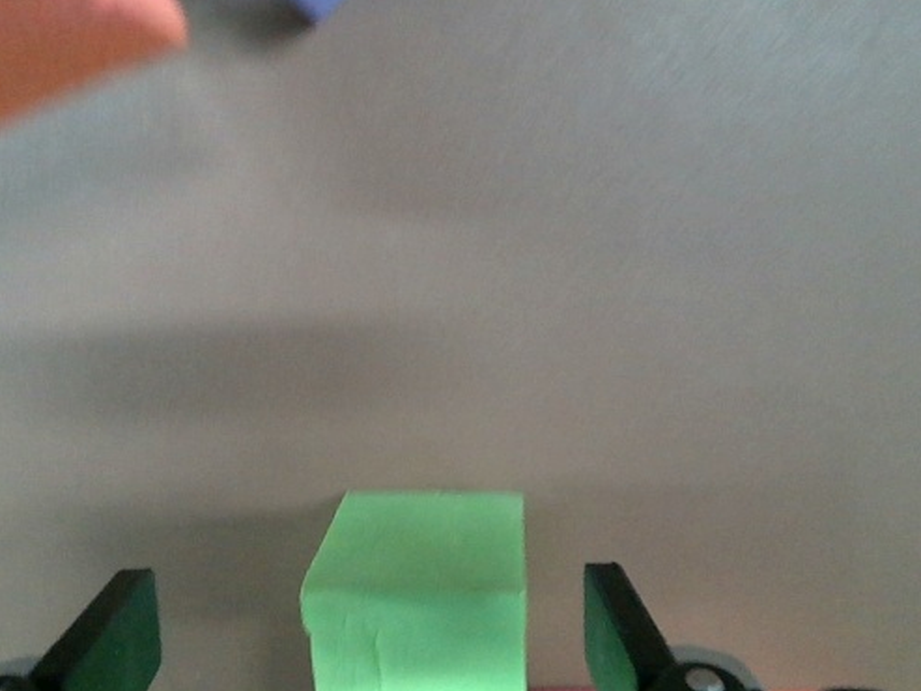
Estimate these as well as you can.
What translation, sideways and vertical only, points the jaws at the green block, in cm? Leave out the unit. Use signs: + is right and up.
(+1.0, -2.0)
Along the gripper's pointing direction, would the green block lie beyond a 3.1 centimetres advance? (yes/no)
No
